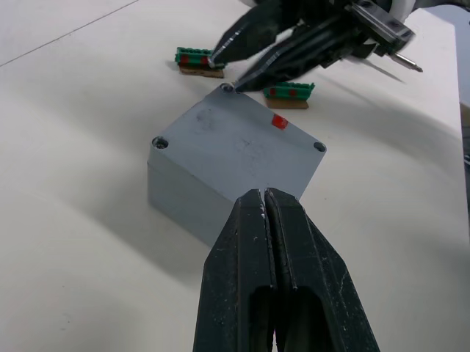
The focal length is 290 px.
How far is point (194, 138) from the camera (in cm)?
13.7
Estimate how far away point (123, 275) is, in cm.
13.9
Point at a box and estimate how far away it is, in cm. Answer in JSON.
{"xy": [233, 152], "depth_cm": 13.9}
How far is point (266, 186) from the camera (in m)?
0.13
